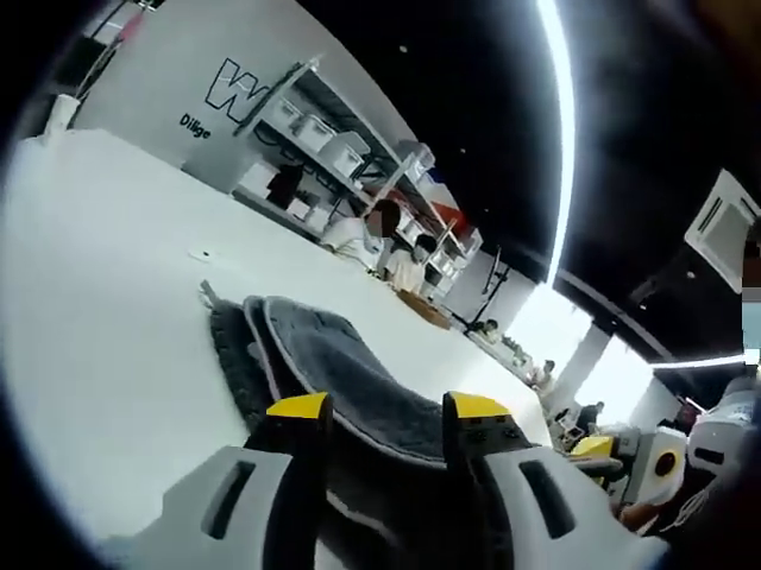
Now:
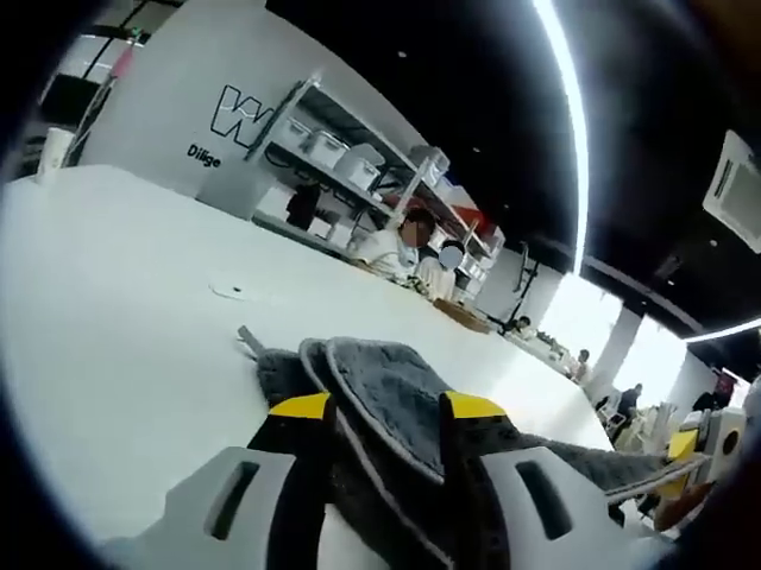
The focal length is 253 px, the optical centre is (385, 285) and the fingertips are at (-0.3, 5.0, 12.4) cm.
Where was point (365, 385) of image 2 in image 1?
[296, 342]
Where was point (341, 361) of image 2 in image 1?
[273, 313]
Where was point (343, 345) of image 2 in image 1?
[279, 302]
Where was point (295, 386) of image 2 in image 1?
[239, 337]
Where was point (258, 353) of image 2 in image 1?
[214, 303]
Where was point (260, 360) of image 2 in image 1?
[213, 307]
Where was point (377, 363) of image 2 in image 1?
[311, 326]
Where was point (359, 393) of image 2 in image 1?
[290, 350]
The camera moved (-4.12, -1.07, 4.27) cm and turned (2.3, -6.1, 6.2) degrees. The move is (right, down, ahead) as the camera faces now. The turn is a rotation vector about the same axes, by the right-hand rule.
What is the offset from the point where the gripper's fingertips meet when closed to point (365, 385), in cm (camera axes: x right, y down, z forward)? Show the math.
Match in image 1: (296, 342)
Lens distortion: too large to triangulate
Estimated depth ≈ 17.3 cm
Right of the camera ≈ -1.4 cm
Down from the camera ≈ 7.3 cm
From the fingertips = (right, down, depth) − fingertips = (-1.4, 7.3, 17.3) − (-0.3, 5.0, 12.4) = (-1.1, 2.3, 4.9) cm
If I closed now, would that point be between the fingertips? no
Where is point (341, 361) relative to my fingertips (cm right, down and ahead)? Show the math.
Match in image 1: (273, 313)
Lens distortion: too large to triangulate
Estimated depth ≈ 17.3 cm
Right of the camera ≈ -3.1 cm
Down from the camera ≈ 5.5 cm
From the fingertips = (right, down, depth) − fingertips = (-3.1, 5.5, 17.3) − (-0.3, 5.0, 12.4) = (-2.8, 0.5, 4.9) cm
If I closed now, would that point be between the fingertips? no
